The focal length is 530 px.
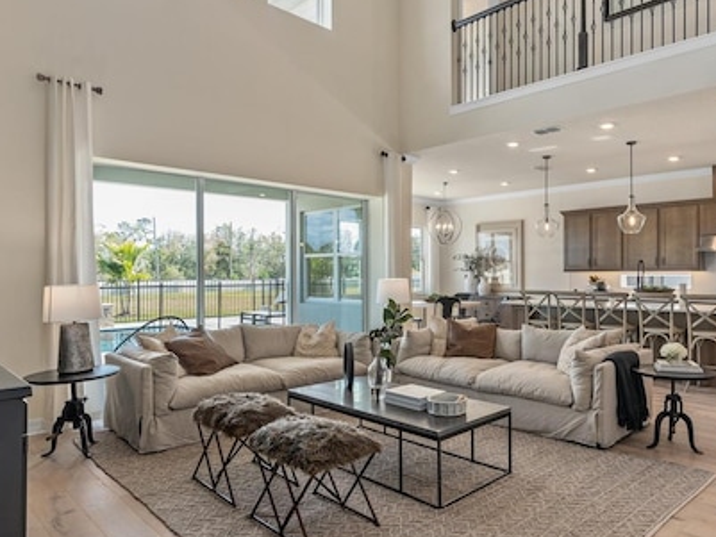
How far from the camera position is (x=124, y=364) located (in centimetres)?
445

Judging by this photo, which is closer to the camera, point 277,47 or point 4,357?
point 4,357

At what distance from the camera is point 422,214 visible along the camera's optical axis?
11.0 meters

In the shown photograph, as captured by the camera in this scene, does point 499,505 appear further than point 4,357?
No

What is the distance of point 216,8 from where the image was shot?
558 centimetres

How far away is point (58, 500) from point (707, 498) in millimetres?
3790

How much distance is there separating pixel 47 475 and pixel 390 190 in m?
4.65

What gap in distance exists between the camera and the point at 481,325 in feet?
17.1

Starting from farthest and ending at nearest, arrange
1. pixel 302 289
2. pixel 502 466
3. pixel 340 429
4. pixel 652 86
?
pixel 302 289 > pixel 652 86 > pixel 502 466 > pixel 340 429

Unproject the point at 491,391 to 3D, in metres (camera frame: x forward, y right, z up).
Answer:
(4.37, 1.14, -1.04)

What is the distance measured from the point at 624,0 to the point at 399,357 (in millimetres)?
5453

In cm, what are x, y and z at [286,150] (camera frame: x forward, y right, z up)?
(610, -76, 131)

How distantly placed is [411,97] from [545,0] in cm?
223

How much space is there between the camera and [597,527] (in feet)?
8.54

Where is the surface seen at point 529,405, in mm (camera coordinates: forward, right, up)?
(4142, 1393, -1112)

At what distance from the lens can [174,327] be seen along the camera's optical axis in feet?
17.4

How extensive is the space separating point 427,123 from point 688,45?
312 cm

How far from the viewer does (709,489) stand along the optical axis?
2.97m

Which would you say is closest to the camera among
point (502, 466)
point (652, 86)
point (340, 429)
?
point (340, 429)

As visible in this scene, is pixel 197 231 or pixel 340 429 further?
pixel 197 231

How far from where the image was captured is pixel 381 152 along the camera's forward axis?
22.8 feet

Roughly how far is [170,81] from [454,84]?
3.14m

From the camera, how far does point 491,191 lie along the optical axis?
991 centimetres
